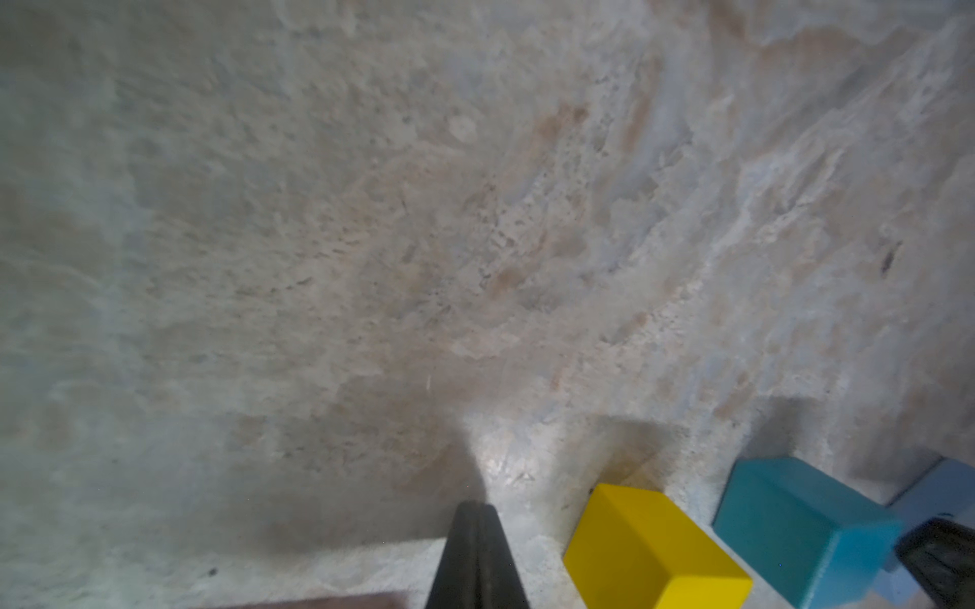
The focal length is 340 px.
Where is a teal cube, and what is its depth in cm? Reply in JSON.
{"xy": [810, 534], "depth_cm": 9.8}
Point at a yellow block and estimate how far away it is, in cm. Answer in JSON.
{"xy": [641, 559], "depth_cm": 8.6}
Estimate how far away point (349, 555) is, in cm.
9.1
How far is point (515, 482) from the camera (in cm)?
9.9
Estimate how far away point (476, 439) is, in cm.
9.1
